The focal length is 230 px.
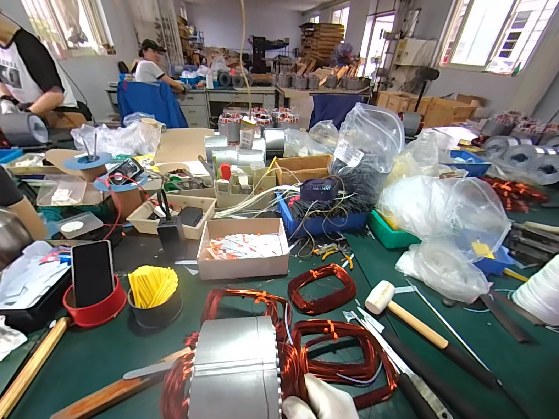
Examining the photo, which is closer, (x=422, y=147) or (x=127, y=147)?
(x=422, y=147)

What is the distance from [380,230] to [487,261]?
0.329 metres

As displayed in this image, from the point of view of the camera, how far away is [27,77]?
138.1 centimetres

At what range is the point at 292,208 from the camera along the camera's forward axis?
0.803 m

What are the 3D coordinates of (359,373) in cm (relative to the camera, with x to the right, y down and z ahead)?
(15.7, 32.2, 46.0)

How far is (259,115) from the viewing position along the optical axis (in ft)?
5.182

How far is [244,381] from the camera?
0.920 ft

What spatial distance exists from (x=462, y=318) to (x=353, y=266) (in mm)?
280

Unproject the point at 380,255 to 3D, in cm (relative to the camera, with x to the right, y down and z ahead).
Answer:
(32.7, 14.7, 75.7)

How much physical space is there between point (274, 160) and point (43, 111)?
1496 mm

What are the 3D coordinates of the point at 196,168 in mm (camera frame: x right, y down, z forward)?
(-446, -219, 1266)

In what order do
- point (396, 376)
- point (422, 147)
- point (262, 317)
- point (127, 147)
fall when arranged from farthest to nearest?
1. point (127, 147)
2. point (422, 147)
3. point (396, 376)
4. point (262, 317)

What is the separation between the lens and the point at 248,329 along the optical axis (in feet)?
1.094

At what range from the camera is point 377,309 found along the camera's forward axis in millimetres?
564

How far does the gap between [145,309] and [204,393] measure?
1.141 feet

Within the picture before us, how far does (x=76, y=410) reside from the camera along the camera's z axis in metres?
0.384

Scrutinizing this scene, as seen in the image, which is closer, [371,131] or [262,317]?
[262,317]

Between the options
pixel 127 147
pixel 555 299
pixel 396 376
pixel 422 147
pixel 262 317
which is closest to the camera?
pixel 262 317

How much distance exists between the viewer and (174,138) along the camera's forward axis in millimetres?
1586

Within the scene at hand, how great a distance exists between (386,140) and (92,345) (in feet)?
3.179

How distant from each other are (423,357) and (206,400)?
45.6 cm

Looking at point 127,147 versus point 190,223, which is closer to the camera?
point 190,223

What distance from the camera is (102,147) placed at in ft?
4.131
